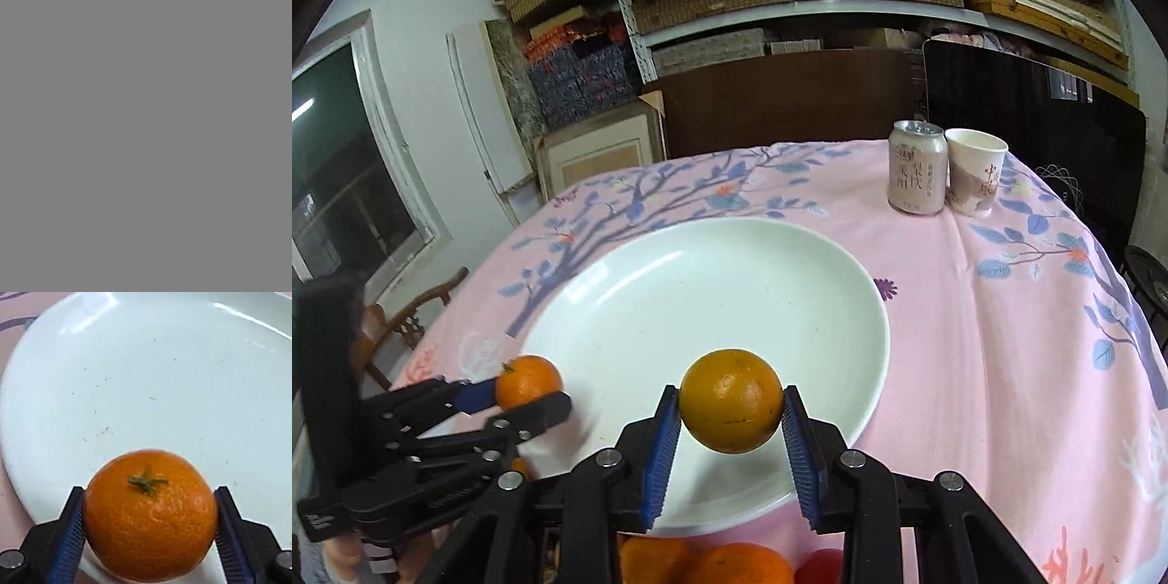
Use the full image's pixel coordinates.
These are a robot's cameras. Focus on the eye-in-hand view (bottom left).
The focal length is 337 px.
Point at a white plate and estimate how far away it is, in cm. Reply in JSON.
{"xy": [182, 381], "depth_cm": 21.6}
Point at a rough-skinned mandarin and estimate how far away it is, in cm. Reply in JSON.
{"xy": [151, 516], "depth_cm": 9.2}
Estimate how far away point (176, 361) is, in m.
0.23
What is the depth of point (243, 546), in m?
0.08
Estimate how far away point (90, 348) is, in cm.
21.9
